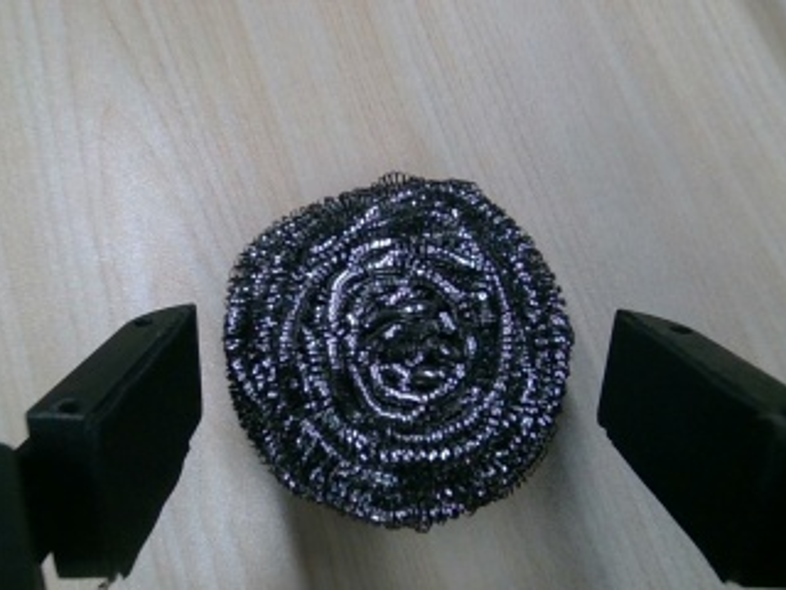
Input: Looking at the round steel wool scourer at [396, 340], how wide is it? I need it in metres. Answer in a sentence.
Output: The estimated width of the round steel wool scourer at [396, 340] is 0.055 m.
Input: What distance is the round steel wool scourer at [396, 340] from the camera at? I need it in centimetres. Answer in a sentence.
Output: The round steel wool scourer at [396, 340] has a depth from the camera of 8.1 cm.
